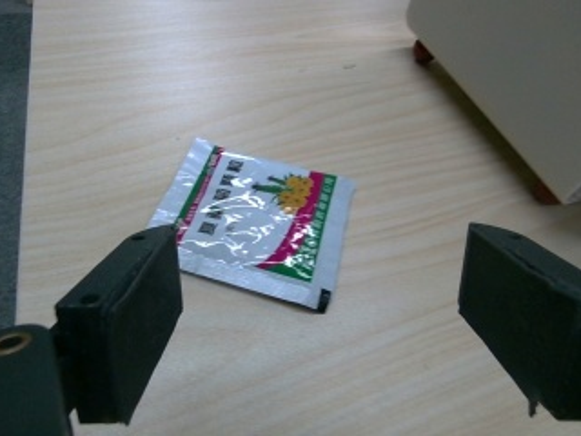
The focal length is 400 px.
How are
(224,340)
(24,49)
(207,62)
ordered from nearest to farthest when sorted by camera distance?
(224,340)
(207,62)
(24,49)

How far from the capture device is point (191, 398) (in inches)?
5.41

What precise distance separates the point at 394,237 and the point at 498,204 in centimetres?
6.4

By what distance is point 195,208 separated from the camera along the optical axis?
0.582ft

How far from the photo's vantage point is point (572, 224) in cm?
20.3

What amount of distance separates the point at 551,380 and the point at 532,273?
1.9cm

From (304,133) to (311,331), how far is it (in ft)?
0.359

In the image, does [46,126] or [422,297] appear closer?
[422,297]

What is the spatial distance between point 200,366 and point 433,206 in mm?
133

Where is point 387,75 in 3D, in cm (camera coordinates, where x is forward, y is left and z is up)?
(25.5, -6.3, 9.2)

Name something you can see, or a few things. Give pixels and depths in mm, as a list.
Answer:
- sachet [260, 222]: 174 mm

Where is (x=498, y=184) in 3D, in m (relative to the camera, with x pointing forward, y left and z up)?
(0.212, -0.113, 0.018)

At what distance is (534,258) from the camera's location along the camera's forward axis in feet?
0.255

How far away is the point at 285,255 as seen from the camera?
167mm

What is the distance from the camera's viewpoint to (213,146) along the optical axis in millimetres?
199

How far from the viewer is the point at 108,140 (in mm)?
197

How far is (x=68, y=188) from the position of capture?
0.588ft

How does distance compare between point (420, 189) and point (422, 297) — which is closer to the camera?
point (422, 297)
